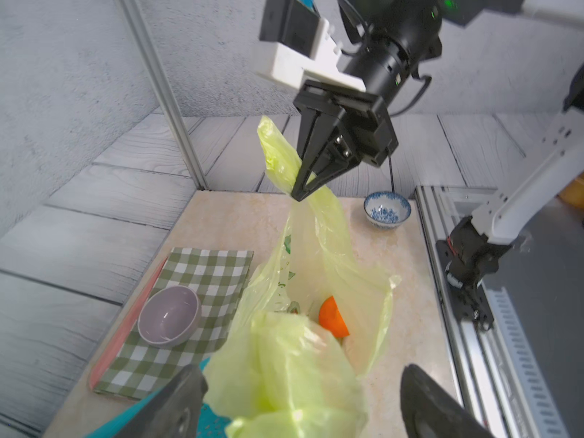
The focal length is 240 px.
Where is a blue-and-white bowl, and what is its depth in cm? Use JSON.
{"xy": [386, 206], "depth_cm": 67.2}
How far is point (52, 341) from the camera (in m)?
0.437
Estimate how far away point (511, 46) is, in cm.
51.3
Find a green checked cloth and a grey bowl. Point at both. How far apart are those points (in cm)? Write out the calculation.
Green checked cloth: at (143, 368), depth ≈ 45.7 cm
Grey bowl: at (169, 315), depth ≈ 50.8 cm
Offset in the image plane ≈ 8.0 cm
Depth offset = 50.8 - 45.7 = 5.1 cm
Distance = √(offset in the image plane² + depth offset²) = √(8.0² + 5.1²) = 9.5 cm
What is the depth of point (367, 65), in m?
0.224
